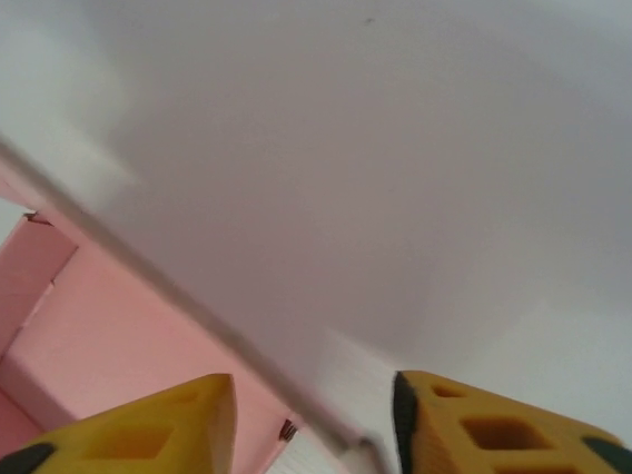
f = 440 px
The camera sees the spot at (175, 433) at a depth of 0.068 m.
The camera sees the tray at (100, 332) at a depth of 0.220 m.
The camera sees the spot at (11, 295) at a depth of 0.222 m.
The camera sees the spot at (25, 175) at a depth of 0.233 m.
